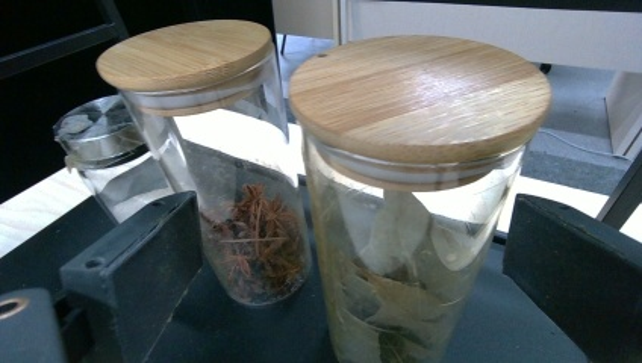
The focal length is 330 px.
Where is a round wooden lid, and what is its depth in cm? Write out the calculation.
Location: (406, 99)
Edge pixels: (291, 99), (548, 99)
Apparent span = 548 - 291 = 257 px
Real span ≈ 6.1 cm
Distance = focal length * real span / apparent span = 330 * 6.1 / 257 = 7.8 cm
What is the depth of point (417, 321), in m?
0.123
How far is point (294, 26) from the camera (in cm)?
158.4
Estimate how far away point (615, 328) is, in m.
0.061
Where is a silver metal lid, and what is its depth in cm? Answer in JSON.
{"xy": [97, 135], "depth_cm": 18.1}
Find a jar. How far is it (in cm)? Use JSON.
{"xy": [193, 71], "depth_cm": 11.0}
